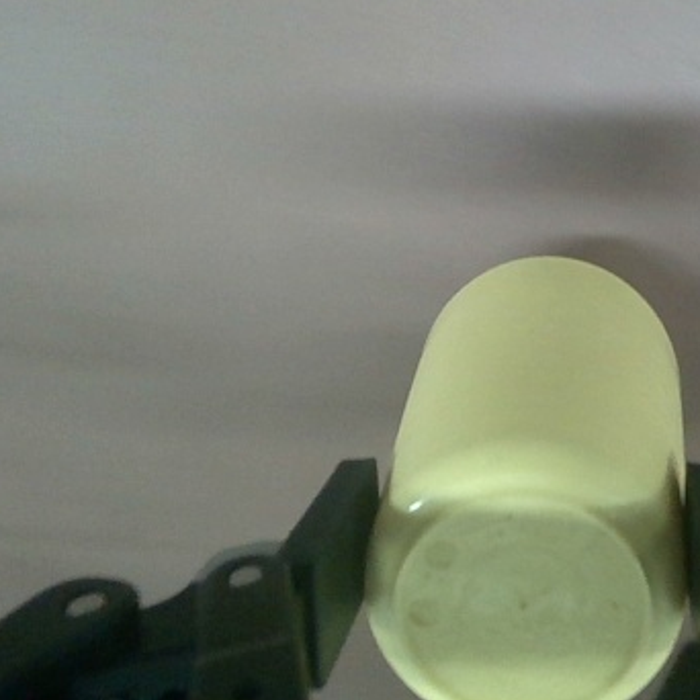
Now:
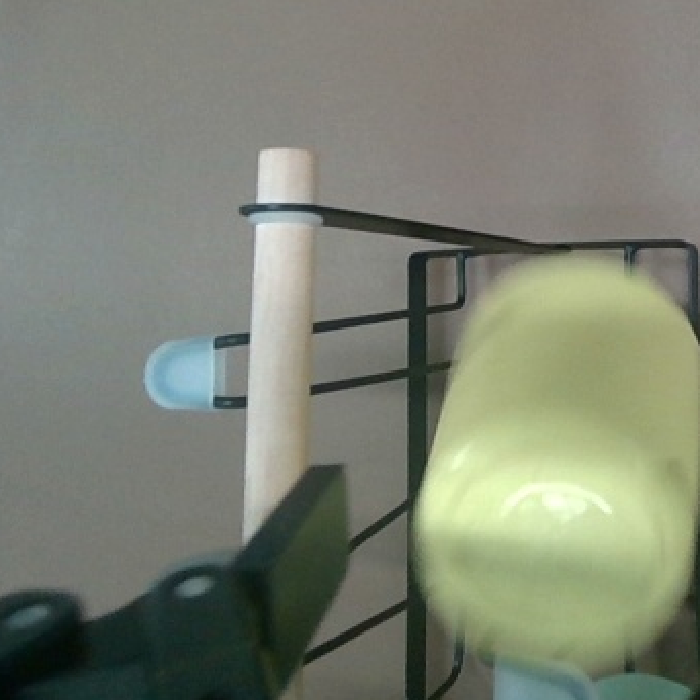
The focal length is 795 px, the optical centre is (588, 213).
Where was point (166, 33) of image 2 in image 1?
out of view
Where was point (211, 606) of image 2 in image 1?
on the gripper
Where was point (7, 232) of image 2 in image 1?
out of view
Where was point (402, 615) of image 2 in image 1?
out of view
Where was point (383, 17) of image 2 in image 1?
out of view
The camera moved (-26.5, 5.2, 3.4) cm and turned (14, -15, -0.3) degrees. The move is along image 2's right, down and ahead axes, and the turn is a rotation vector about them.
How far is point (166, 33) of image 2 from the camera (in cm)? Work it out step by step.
Same point in image 1: out of view, so can't triangulate
Estimated depth ≈ 44.0 cm
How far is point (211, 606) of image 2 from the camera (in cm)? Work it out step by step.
Same point in image 1: it moves with the camera, so can't triangulate
Estimated depth ≈ 10.8 cm
